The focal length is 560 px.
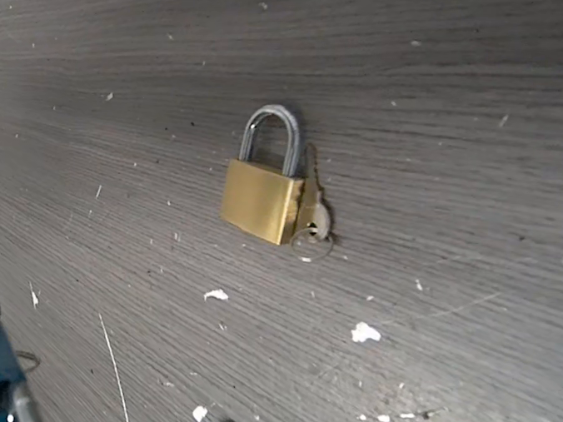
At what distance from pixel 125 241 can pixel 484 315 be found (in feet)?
0.63

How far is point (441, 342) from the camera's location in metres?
0.22

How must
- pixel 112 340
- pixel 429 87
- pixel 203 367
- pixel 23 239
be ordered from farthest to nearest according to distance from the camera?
pixel 23 239 > pixel 112 340 > pixel 203 367 > pixel 429 87

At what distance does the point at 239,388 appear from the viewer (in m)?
0.28

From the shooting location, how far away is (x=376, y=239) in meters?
0.23

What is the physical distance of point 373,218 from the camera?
233 millimetres

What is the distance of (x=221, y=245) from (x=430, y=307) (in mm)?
95

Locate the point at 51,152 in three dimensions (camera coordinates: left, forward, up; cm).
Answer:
(16.4, 38.7, 4.0)

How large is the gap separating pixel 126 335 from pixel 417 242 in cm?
18.4

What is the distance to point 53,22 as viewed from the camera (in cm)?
37.5

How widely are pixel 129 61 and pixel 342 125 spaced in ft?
0.47

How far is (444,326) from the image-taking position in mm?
220

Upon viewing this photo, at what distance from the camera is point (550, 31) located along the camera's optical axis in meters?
0.20

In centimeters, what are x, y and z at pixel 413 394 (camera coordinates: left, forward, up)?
(-4.0, 22.8, -5.9)

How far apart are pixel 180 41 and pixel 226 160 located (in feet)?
0.22

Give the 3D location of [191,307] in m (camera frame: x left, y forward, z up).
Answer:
(0.046, 0.298, -0.047)

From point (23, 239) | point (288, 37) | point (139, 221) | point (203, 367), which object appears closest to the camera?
point (288, 37)

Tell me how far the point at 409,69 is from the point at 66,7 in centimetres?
24.7

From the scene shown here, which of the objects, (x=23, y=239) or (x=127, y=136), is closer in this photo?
(x=127, y=136)

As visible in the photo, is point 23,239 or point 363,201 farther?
point 23,239

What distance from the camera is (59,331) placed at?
0.39m

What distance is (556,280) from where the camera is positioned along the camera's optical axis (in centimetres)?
20.1

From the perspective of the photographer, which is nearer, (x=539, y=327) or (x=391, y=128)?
(x=539, y=327)
